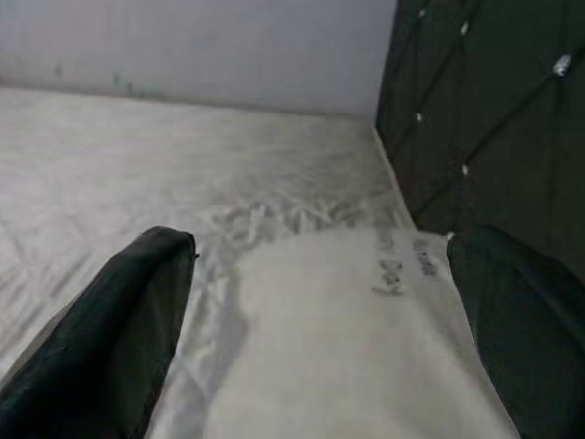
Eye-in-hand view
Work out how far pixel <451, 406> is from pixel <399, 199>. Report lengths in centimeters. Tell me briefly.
Straight line: 59.1 cm.
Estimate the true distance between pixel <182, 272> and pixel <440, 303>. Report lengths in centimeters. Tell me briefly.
Somewhere around 29.8 cm.
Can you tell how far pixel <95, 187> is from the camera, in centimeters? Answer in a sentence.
The camera is 78.3 cm from pixel <95, 187>.
